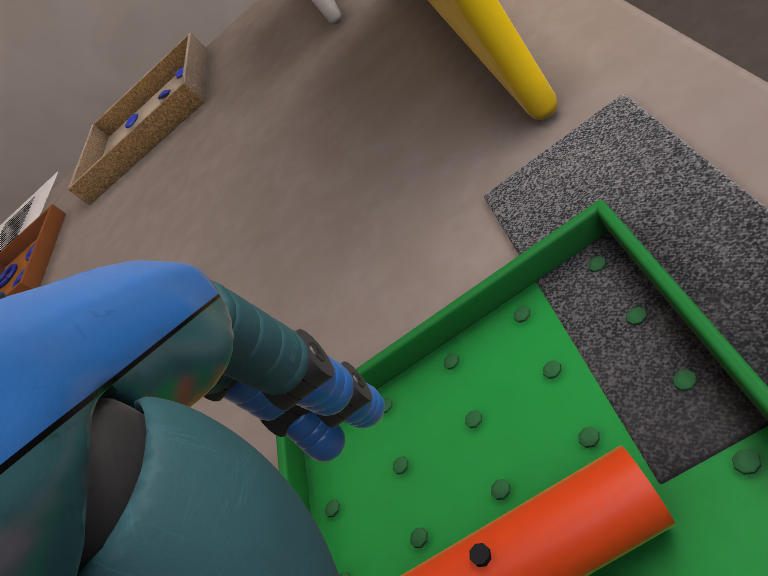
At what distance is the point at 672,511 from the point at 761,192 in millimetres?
194

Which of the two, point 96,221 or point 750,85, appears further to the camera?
point 96,221

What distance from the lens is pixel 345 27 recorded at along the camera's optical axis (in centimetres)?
97.9

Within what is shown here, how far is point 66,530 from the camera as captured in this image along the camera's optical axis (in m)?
0.07

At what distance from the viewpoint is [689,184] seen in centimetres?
40.8

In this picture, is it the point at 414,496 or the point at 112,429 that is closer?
the point at 112,429

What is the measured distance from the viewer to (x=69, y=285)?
0.332ft

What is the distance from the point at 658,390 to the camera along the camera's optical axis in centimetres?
34.3

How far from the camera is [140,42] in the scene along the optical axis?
2.39 meters

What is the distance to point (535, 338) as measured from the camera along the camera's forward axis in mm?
414

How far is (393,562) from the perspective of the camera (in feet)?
1.26

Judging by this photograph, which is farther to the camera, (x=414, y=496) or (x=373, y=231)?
(x=373, y=231)

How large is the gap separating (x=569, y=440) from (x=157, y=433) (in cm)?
31.3

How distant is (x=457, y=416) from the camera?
0.42 meters

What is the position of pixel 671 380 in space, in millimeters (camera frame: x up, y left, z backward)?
(-48, -149, -342)

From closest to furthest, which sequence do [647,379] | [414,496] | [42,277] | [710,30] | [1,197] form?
[647,379] → [414,496] → [42,277] → [710,30] → [1,197]

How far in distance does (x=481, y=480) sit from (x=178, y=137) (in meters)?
0.99

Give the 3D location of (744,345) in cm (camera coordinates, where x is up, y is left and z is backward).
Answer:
(-2.9, -18.0, -32.9)

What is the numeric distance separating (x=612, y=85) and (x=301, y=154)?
15.99 inches

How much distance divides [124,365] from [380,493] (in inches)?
13.86

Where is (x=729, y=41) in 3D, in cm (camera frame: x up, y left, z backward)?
(56.9, -79.7, -151.8)

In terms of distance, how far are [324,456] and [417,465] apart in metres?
0.22

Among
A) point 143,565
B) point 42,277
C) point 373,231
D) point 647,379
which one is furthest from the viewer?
point 42,277
